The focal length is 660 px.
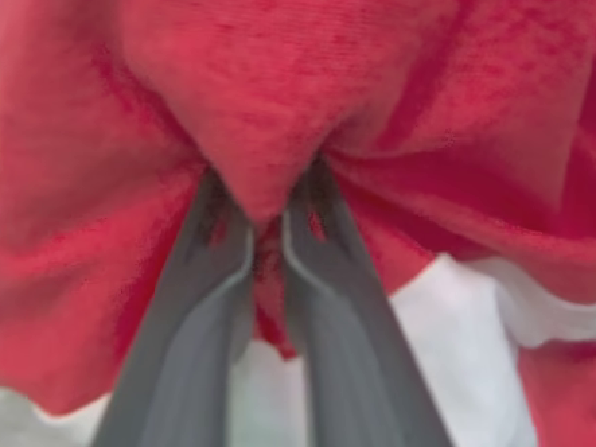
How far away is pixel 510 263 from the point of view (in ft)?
0.349

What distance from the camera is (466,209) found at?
100 mm

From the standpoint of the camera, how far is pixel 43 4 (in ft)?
0.272

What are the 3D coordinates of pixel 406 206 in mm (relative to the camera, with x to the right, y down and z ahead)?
(16, -3, 98)

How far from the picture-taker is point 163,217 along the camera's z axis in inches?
3.81

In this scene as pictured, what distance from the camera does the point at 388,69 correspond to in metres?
0.081

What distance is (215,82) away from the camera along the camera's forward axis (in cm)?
7.9

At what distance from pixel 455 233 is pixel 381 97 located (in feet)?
0.096

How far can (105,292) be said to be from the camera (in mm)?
100

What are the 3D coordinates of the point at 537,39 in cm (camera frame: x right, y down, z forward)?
(3.2, -2.4, 8.5)

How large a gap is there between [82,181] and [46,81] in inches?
0.62

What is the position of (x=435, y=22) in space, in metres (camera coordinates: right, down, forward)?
(0.018, -0.026, 0.082)

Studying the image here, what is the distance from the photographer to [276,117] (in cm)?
7.9

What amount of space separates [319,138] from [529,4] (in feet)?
0.108

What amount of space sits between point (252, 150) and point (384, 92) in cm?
1.9

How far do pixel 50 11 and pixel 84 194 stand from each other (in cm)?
2.8

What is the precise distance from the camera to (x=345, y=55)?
3.05 inches
